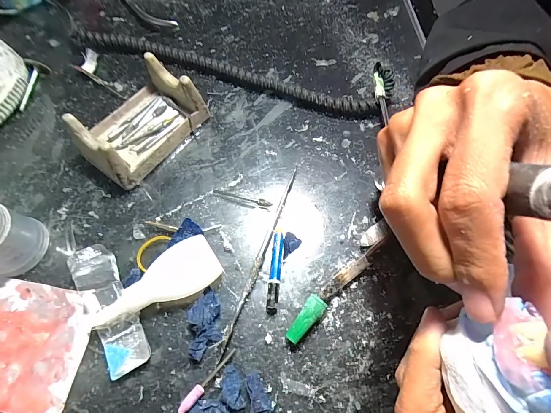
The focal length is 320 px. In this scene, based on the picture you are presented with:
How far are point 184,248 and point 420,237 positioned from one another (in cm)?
16.1

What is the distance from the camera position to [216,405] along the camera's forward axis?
0.19 meters

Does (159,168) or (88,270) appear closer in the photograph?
(88,270)

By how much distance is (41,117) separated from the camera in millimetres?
287

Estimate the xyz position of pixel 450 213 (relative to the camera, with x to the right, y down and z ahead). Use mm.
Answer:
(58, 2, 105)

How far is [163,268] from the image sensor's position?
0.22m

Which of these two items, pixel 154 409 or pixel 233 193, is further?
pixel 233 193

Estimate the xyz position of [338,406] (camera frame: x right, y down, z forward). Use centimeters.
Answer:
(3.9, 12.3, 19.5)

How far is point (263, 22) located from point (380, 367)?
0.34m

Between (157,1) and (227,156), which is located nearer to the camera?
(227,156)

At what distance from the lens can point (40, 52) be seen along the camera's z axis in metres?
0.32

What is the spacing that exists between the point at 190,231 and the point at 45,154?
15.3cm

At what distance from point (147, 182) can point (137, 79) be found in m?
0.12

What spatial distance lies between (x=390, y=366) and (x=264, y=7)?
36.8 centimetres

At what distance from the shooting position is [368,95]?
305 mm

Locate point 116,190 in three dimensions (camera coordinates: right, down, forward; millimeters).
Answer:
(-128, -13, 256)

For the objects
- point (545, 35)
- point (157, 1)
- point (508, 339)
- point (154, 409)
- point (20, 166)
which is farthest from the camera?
point (157, 1)

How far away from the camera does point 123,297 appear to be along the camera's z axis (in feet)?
0.68

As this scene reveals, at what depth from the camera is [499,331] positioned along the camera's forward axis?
103mm

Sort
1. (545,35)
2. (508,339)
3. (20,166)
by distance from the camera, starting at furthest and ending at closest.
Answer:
(20,166), (545,35), (508,339)

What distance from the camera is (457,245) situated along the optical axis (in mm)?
106

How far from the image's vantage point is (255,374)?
0.660ft

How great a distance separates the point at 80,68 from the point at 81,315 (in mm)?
233
